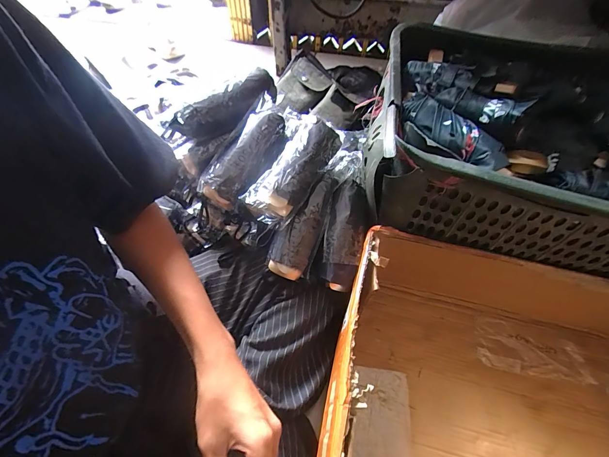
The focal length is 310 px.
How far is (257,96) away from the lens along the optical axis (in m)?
0.51

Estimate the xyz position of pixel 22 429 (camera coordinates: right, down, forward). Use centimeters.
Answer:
(-19.0, 13.5, 20.7)

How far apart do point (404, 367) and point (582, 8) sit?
86.6 cm

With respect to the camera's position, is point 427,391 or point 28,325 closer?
point 28,325

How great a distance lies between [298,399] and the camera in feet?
1.37

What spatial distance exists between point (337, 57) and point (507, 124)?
3.251 feet

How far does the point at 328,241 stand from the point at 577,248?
33.4 centimetres

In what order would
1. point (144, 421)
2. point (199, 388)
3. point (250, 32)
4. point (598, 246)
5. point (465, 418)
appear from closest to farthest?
point (199, 388), point (144, 421), point (598, 246), point (465, 418), point (250, 32)

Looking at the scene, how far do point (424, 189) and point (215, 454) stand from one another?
382 mm

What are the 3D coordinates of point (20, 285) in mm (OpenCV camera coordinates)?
(-188, 38, 204)

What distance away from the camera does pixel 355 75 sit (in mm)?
810

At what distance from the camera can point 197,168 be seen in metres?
0.49

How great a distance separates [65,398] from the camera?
0.23 m

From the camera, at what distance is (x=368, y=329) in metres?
0.58

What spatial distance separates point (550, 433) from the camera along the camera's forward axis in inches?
19.00

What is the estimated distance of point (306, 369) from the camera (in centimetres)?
45.3

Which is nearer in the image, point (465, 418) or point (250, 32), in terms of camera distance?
point (465, 418)

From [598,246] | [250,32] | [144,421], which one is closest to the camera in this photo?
[144,421]

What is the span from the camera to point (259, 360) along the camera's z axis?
424 mm

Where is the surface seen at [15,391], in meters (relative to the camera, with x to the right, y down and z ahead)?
(-0.190, 0.107, 0.203)

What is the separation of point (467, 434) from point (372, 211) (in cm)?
37.9

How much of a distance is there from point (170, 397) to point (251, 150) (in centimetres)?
34.1

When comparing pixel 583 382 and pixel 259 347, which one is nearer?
pixel 259 347
